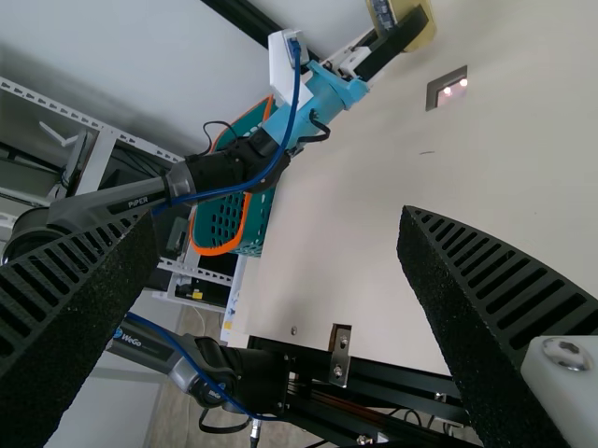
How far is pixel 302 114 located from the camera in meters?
0.45

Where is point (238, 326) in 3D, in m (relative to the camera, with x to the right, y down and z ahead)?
(-0.125, 0.209, 0.748)

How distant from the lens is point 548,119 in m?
0.39

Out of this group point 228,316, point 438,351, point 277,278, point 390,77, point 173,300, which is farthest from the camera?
point 173,300

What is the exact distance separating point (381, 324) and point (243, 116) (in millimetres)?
701

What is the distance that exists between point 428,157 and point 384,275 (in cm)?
17.3

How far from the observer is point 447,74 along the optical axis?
52.3cm

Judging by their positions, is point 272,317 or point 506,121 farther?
point 272,317

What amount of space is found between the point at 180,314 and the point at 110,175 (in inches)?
67.09

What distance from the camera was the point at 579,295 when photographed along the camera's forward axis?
6.9 cm

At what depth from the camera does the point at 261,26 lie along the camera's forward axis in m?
0.77

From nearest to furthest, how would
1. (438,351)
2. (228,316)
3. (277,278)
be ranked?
(438,351) → (277,278) → (228,316)

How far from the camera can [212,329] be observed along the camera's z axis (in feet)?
7.75

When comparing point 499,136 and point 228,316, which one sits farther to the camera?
point 228,316

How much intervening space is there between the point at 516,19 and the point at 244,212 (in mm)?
548

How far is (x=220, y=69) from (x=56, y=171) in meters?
0.90

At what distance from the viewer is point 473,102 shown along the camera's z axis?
1.553ft

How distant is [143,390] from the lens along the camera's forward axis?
2.62 metres

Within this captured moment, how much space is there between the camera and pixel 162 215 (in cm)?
134.0

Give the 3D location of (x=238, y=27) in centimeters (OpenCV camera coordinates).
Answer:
(-13.1, -42.1, 78.1)

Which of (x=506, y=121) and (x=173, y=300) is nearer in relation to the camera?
(x=506, y=121)

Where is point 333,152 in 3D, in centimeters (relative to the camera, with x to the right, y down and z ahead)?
(6.1, -13.2, 68.0)

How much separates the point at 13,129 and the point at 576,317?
1632 mm
